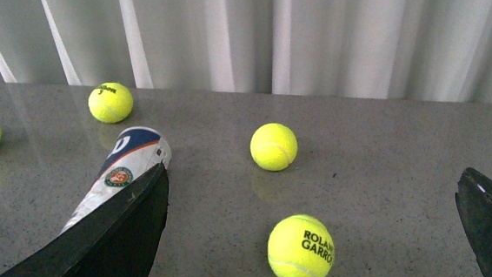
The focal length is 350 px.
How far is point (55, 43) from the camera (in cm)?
69.2
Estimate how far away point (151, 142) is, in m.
0.454
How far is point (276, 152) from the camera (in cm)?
47.9
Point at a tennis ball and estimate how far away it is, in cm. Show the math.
Pixel: (273, 141)
Endpoints: (273, 123), (273, 170)
Apparent size = 170 - 123 = 47 px
Physical size ≈ 6.6 cm
Distance from the camera = focal length × physical size / apparent size = 350 × 6.6 / 47 = 49.1 cm
